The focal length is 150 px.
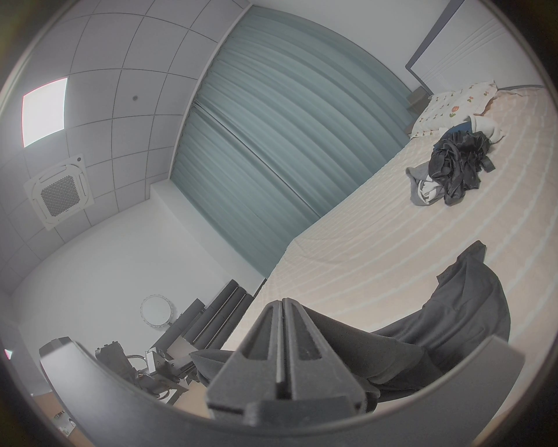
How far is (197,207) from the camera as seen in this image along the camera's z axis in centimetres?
271.0

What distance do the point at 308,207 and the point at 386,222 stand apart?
1.34 meters

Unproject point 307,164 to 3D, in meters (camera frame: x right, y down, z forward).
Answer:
(0.330, -0.666, 1.612)

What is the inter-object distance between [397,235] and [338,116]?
141.0 cm

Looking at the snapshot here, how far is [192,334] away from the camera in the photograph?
1.60 meters

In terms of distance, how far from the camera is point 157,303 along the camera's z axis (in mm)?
1771

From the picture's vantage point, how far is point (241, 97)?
58.89 inches

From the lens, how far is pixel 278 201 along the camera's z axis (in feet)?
6.50

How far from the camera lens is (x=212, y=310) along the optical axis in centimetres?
196.5

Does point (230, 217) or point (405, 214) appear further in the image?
point (230, 217)

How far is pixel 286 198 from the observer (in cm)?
191.2

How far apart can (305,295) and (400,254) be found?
1.357ft

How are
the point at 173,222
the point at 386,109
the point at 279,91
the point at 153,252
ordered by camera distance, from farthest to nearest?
the point at 173,222
the point at 153,252
the point at 279,91
the point at 386,109

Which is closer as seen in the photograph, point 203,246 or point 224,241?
point 203,246

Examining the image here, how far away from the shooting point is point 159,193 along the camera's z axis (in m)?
2.38

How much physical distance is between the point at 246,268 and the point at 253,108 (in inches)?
99.90

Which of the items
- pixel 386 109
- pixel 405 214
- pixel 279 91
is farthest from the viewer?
pixel 279 91

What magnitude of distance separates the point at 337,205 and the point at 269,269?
179.2cm

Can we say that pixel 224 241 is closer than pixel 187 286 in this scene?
No

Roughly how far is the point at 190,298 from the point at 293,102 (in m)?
3.12

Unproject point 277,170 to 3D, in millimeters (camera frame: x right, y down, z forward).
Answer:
(-8, -657, 1783)

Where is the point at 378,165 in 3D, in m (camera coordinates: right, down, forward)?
(1.027, -0.600, 1.315)

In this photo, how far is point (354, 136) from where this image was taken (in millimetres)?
1291
